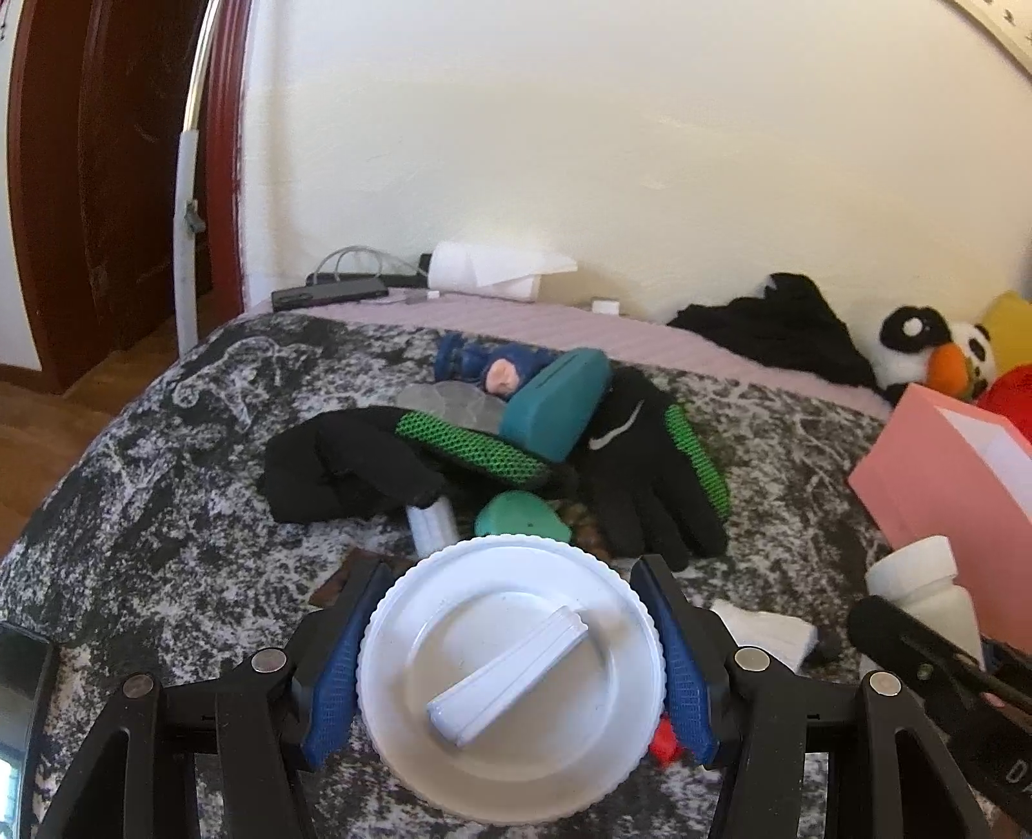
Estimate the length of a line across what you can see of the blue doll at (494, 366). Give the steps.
Real size ≈ 4.3 cm
Edge pixels: (488, 392), (499, 347)
Size in pixels = sqrt((499 - 488)^2 + (392 - 347)^2) = 46 px
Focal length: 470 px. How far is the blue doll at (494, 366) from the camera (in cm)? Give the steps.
Distance from the camera = focal length * real size / size in pixels = 470 * 4.3 / 46 = 43.9 cm
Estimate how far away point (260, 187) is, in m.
0.66
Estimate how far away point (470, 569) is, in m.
0.09
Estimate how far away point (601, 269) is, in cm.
70.3
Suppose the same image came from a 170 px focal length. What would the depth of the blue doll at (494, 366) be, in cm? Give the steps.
Distance from the camera = focal length * real size / size in pixels = 170 * 4.3 / 46 = 15.9 cm
